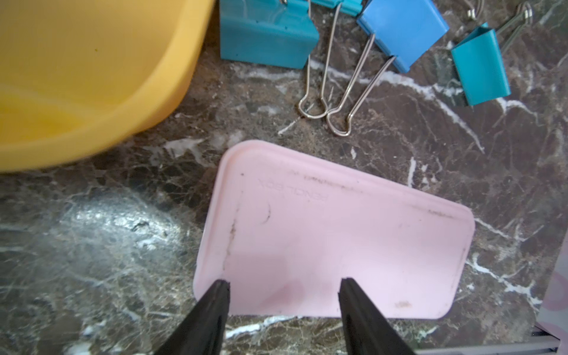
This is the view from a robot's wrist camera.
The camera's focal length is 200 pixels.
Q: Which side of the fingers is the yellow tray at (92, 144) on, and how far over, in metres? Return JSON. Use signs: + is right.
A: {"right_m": -0.048}
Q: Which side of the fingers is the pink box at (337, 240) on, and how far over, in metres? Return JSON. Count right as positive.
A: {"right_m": 0.033}
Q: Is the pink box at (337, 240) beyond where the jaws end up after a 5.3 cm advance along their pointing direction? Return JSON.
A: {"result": false}
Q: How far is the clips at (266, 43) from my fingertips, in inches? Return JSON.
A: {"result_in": 4.6}
